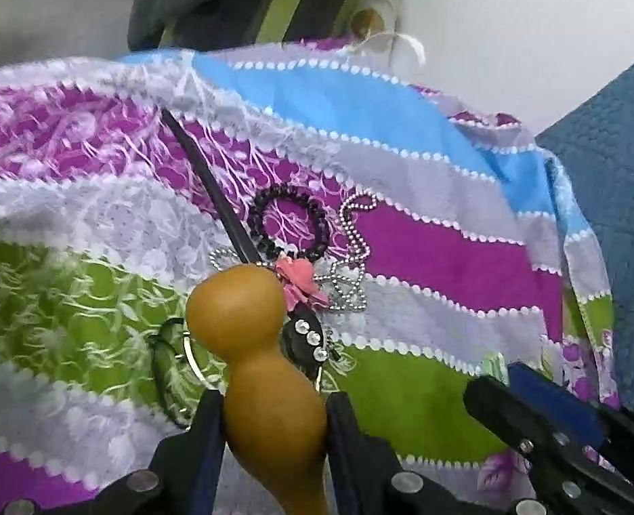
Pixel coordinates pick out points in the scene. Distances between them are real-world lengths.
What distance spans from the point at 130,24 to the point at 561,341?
91.0 cm

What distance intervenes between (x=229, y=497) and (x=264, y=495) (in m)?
0.02

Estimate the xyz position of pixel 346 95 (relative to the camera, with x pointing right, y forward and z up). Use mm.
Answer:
(25, 318, 130)

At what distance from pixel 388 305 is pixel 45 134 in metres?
0.23

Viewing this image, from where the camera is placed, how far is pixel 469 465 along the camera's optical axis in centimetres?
23.2

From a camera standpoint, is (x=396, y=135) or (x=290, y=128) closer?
(x=290, y=128)

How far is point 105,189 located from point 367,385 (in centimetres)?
17.4

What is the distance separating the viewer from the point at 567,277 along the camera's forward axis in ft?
1.06

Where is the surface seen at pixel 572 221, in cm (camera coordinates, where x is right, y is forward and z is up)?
(23.7, 33.5, 3.8)

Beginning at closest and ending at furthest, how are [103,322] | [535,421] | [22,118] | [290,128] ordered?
[535,421], [103,322], [22,118], [290,128]

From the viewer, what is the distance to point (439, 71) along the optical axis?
0.65 m

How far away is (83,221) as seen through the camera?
0.574 feet

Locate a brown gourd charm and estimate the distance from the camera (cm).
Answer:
(265,375), 10.4 cm

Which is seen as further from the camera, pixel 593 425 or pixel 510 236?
pixel 510 236

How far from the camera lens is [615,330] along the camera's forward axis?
1.000ft

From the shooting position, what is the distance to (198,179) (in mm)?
228

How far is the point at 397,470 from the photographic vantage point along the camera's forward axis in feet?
0.28

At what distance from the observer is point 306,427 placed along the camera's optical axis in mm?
101
